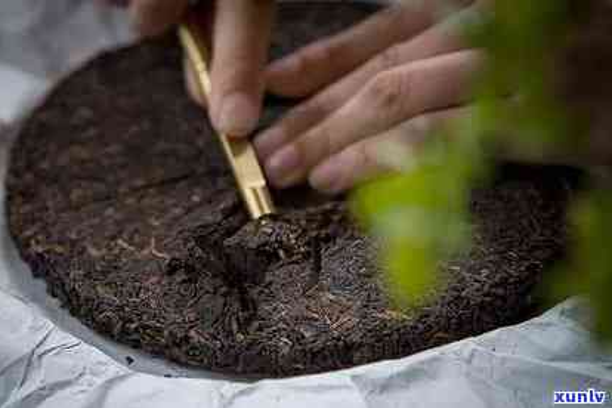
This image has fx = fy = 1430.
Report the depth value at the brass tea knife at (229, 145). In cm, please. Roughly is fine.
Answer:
52
